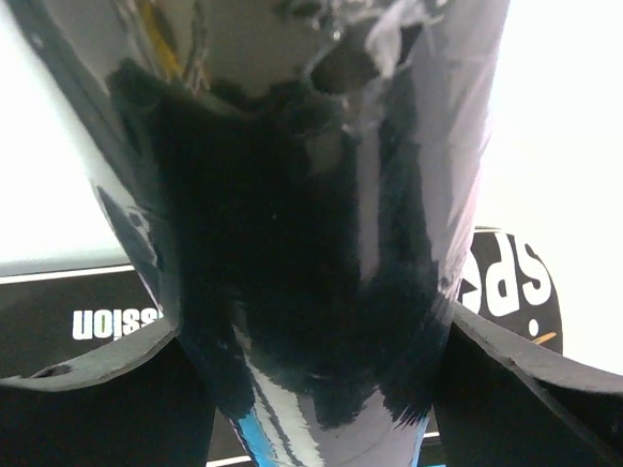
Along the camera's viewing axis, the spot at x=120, y=77 is 48 mm out.
When the spot at x=74, y=416 and the spot at x=589, y=38 are compared by camera distance, the farther is the spot at x=589, y=38.
A string stretched from the spot at x=381, y=456 to the spot at x=173, y=318 would measure 66 mm.
Of the spot at x=381, y=456 and the spot at x=173, y=318, the one nearer the lens is the spot at x=173, y=318.
The camera sees the spot at x=302, y=412 at a depth of 86 mm.
The straight-line distance between the spot at x=589, y=38 and the spot at x=302, y=412 is 554 mm.
